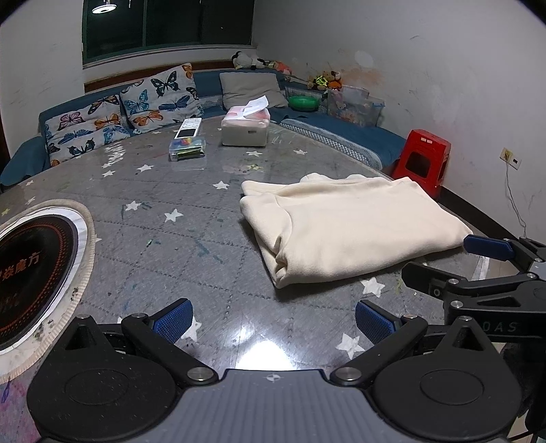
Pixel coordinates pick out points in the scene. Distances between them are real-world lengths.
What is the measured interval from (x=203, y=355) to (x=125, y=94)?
6.561ft

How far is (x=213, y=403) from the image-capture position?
48 mm

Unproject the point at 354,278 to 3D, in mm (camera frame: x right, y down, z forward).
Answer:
(75, 38, 232)

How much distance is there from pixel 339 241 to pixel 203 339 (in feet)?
0.481

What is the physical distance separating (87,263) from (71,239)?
2.72 inches

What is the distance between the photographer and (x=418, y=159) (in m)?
1.471

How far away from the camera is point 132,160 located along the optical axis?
40.5 centimetres

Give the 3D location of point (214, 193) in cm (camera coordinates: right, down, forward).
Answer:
(-8.0, -6.1, 32.7)

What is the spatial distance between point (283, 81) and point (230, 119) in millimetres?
2276

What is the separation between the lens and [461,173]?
4.933 ft

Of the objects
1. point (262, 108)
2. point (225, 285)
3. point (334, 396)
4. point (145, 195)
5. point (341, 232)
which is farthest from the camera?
point (262, 108)

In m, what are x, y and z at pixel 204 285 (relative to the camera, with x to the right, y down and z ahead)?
(-0.062, 0.041, 0.214)

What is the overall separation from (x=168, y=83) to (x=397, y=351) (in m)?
2.113

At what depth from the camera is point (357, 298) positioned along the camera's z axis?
215 mm

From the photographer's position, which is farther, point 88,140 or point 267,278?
point 88,140

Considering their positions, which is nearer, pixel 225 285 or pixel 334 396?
pixel 334 396

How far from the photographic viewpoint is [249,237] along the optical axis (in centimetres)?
26.6

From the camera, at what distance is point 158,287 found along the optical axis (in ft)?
0.677

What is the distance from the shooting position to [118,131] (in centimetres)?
139.0

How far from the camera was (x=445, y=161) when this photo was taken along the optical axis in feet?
4.701

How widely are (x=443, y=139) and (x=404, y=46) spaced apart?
0.834 m

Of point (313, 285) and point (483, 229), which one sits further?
point (483, 229)

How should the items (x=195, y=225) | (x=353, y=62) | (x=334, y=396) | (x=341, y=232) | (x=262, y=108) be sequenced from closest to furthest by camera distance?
(x=334, y=396) < (x=341, y=232) < (x=195, y=225) < (x=262, y=108) < (x=353, y=62)
